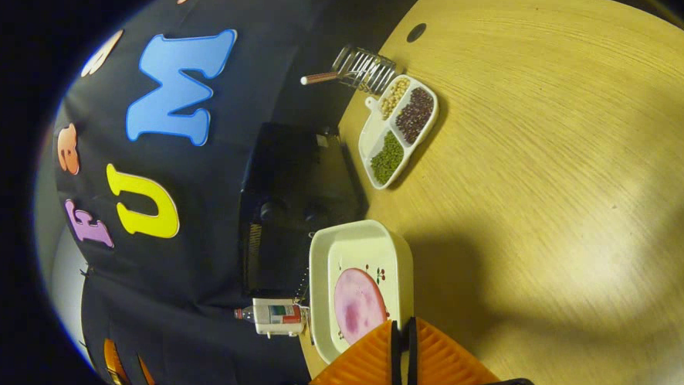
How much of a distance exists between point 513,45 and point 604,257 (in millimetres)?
219

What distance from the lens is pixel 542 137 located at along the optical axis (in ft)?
0.414

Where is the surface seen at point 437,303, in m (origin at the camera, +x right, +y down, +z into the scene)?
(0.085, 0.117, 0.195)

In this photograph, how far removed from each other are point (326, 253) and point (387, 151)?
0.171 m

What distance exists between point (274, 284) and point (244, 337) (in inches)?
29.32

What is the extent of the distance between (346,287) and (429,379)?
0.124 m

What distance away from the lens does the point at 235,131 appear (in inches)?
22.62

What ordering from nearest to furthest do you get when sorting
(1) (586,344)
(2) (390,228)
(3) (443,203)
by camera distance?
(1) (586,344) → (3) (443,203) → (2) (390,228)

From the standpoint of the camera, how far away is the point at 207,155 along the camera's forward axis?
0.599 meters

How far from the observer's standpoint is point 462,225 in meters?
0.189

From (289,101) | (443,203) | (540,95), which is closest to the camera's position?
(540,95)

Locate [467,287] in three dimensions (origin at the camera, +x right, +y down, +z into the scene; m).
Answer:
(0.099, 0.087, 0.167)

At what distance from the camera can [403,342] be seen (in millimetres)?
106

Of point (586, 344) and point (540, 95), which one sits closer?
point (586, 344)

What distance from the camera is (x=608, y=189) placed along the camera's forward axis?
0.250ft

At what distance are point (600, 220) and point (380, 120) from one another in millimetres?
307

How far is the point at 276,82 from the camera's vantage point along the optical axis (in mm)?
508

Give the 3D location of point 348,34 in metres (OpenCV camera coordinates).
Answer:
(-0.013, -0.399, 0.444)

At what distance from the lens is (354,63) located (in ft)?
1.114

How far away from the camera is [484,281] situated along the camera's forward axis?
0.153 meters

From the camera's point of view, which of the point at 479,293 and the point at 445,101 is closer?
the point at 479,293

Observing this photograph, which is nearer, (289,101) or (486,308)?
(486,308)

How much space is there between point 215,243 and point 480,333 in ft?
2.883
